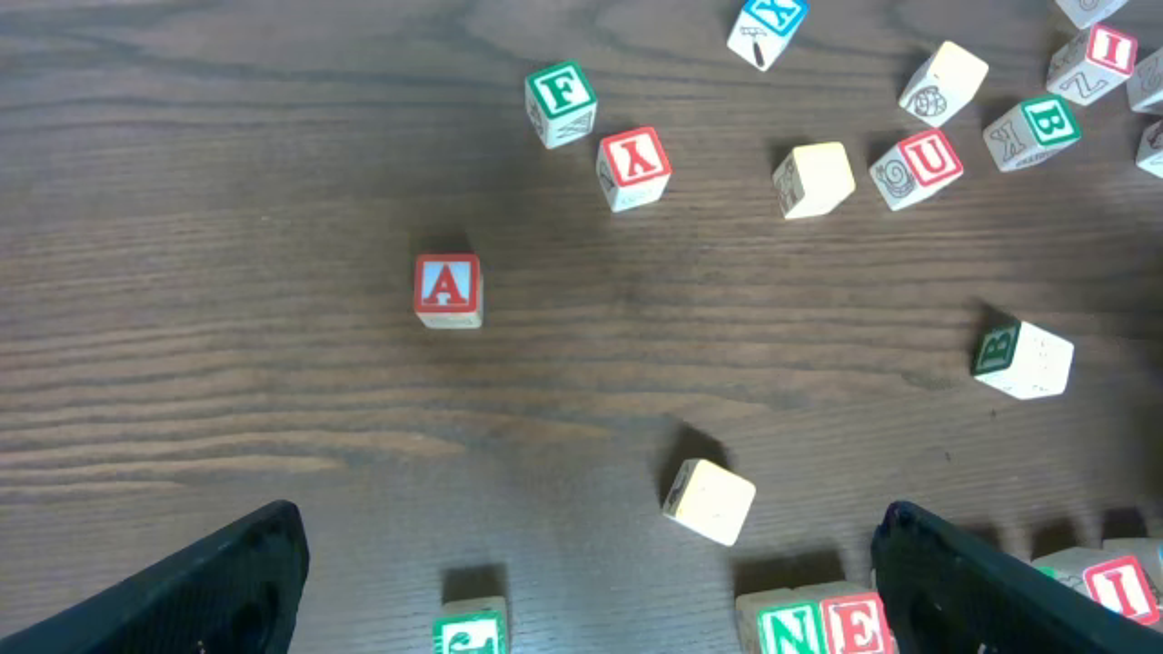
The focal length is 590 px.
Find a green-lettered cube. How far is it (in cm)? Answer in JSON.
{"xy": [1023, 356], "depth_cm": 30.3}
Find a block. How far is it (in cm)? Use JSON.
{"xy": [947, 80], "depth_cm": 34.2}
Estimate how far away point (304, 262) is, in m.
0.314
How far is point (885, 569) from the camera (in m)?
0.089
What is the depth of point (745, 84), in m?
0.365
